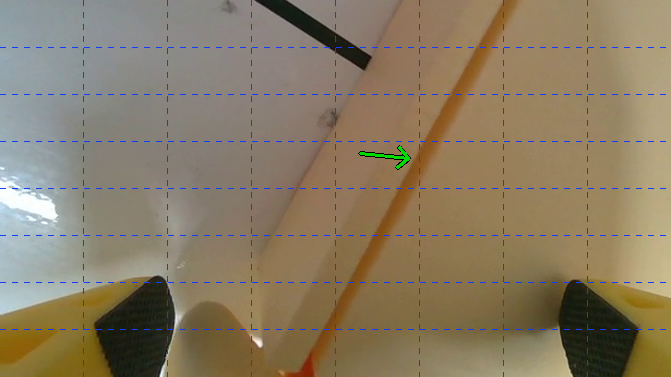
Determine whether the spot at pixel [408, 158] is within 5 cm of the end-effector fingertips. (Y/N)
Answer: Y
